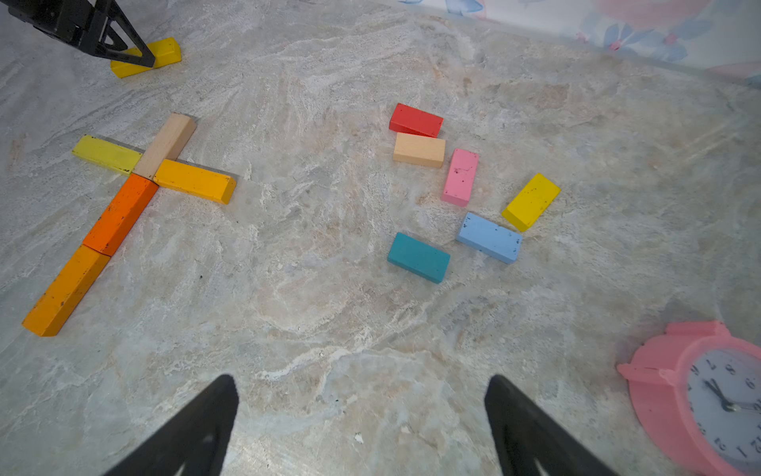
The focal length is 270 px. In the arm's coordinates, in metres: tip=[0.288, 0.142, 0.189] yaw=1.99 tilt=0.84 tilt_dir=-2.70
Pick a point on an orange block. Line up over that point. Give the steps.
Orange block: at (104, 238)
Going straight down, the gripper lands at: (368, 365)
Error right in the picture ≈ -0.288 m
Error up in the picture ≈ 0.114 m
Picture right, in the arm's axes = (cos(yaw), sin(yaw)) = (cos(1.99), sin(1.99)) = (-0.407, 0.913)
Picture up, in the arm's axes = (-sin(yaw), cos(yaw)) = (-0.913, -0.407)
Move = error right × picture right + error up × picture up = -0.288 × (-0.407, 0.913) + 0.114 × (-0.913, -0.407) = (0.013, -0.309) m
New position = tip + move = (0.288, 0.142) + (0.013, -0.309) = (0.301, -0.167) m
Length of the move = √(0.013² + (-0.309)²) = 0.309 m
Lined up before the move (within 0.02 m)? 0.309 ≥ 0.02, so no
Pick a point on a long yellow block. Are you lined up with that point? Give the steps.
Long yellow block: at (212, 185)
Going straight down, the gripper lands at: (368, 365)
Error right in the picture ≈ -0.180 m
Error up in the picture ≈ 0.176 m
Picture right, in the arm's axes = (cos(yaw), sin(yaw)) = (cos(1.99), sin(1.99)) = (-0.407, 0.913)
Picture up, in the arm's axes = (-sin(yaw), cos(yaw)) = (-0.913, -0.407)
Move = error right × picture right + error up × picture up = -0.180 × (-0.407, 0.913) + 0.176 × (-0.913, -0.407) = (-0.087, -0.236) m
New position = tip + move = (0.288, 0.142) + (-0.087, -0.236) = (0.201, -0.094) m
Length of the move = √((-0.087)² + (-0.236)²) = 0.252 m
Lined up (within 0.02 m)? 0.252 ≥ 0.02, so no
